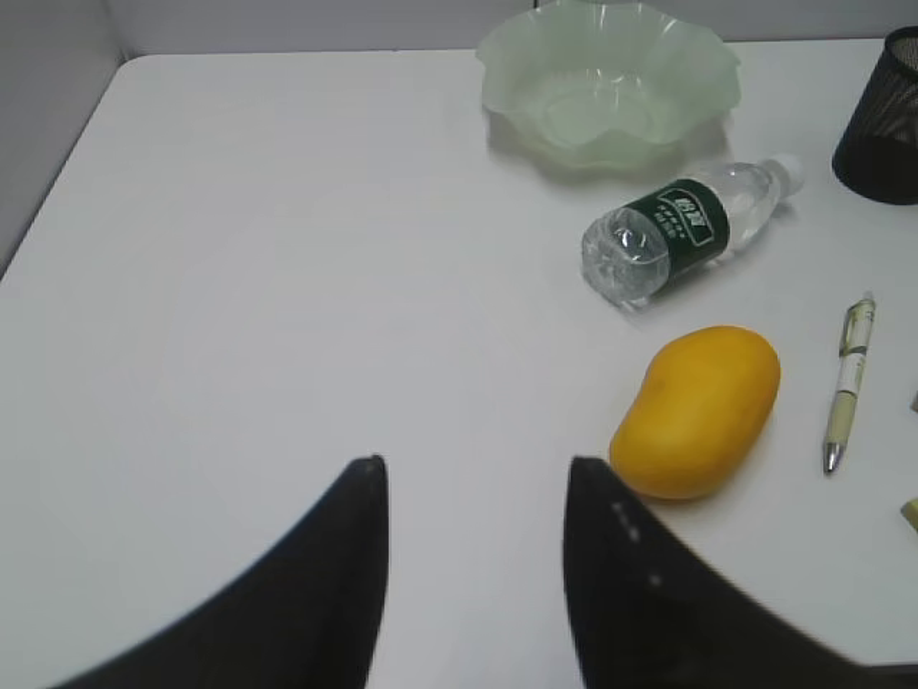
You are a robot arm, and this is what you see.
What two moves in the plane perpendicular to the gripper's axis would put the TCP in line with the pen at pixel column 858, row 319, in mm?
241 mm to the right, 82 mm down
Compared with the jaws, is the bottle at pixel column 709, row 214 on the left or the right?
right
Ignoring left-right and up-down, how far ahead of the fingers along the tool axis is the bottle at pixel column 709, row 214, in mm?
336 mm
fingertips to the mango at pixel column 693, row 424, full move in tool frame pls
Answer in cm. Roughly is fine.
11 cm to the right, 10 cm down, 20 cm forward
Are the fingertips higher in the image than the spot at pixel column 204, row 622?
yes
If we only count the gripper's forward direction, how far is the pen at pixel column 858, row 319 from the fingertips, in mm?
312 mm
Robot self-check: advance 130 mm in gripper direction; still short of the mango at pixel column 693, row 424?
yes
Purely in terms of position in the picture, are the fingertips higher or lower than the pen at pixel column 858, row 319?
lower
